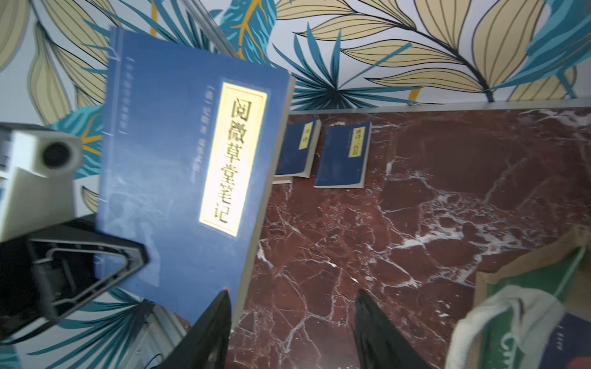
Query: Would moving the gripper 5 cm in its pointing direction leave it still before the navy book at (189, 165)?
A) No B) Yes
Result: B)
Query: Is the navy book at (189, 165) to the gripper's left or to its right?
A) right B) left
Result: B)
